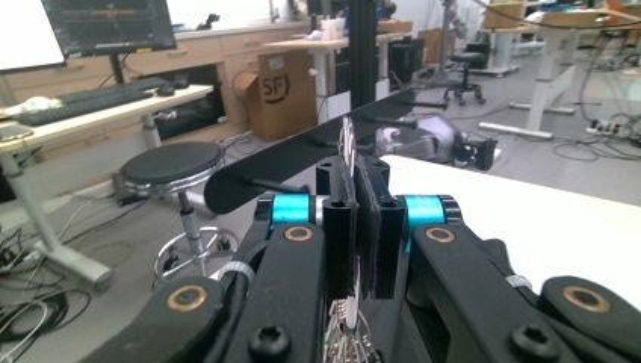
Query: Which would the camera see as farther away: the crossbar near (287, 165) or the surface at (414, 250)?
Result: the crossbar near (287, 165)
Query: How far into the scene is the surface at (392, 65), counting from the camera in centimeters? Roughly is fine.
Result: approximately 388 cm
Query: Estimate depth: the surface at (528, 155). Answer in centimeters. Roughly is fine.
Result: approximately 208 cm
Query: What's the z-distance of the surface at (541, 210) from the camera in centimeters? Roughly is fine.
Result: approximately 45 cm
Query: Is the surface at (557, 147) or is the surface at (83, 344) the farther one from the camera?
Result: the surface at (557, 147)
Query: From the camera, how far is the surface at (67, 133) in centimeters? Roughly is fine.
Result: approximately 101 cm
